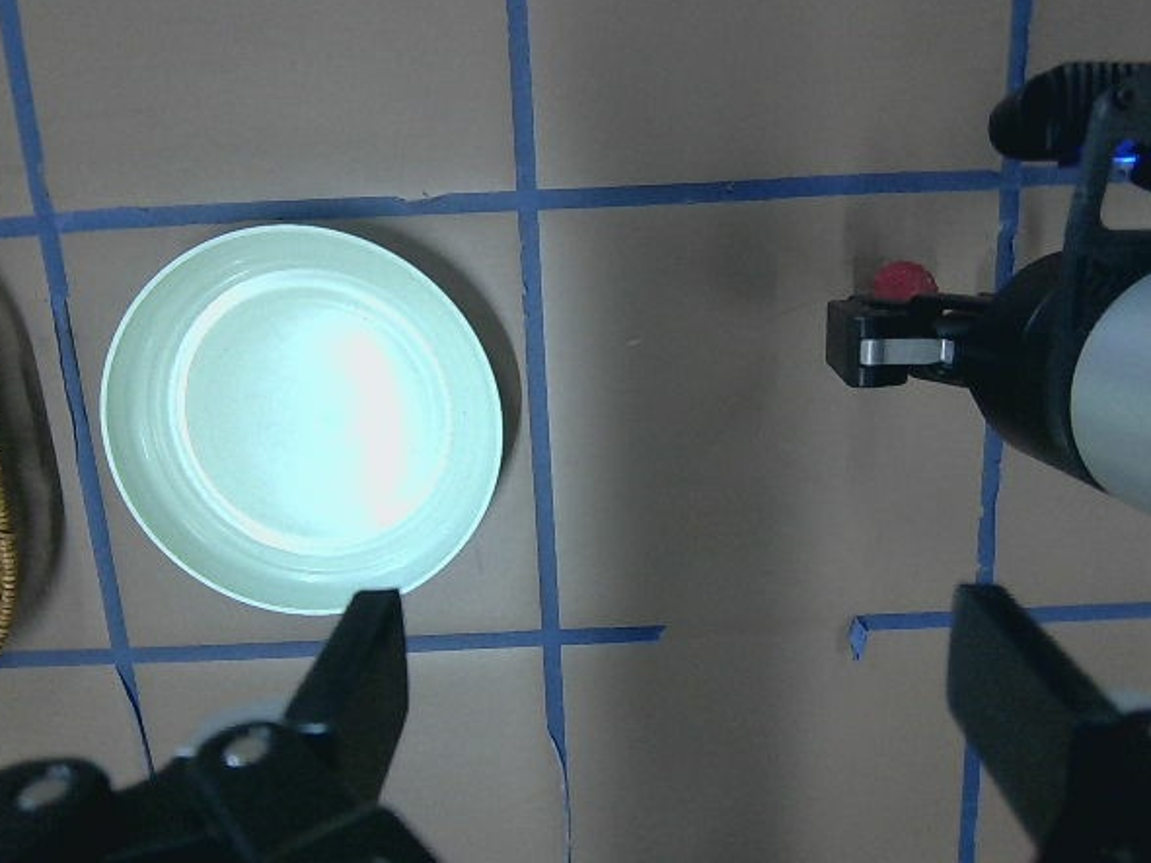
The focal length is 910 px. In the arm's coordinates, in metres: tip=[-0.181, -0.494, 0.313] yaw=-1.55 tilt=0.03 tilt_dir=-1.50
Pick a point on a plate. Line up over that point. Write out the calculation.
Plate: at (302, 415)
Where the gripper would land: (627, 342)
Gap right in the picture ≈ -0.168 m
Gap up in the picture ≈ -0.035 m
Picture right, in the arm's axes = (cos(yaw), sin(yaw)) = (cos(-1.55), sin(-1.55)) = (0.021, -1.000)
Picture up, in the arm's axes = (-sin(yaw), cos(yaw)) = (1.000, 0.021)
Move = gap right · picture right + gap up · picture up = -0.168 · (0.021, -1.000) + (-0.035) · (1.000, 0.021) = (-0.039, 0.167) m
New position = tip + move = (-0.181, -0.494) + (-0.039, 0.167) = (-0.220, -0.327) m
Distance to move = √((-0.039)² + 0.167²) = 0.171 m
Already lined up (within 0.02 m)? 0.171 ≥ 0.02, so no
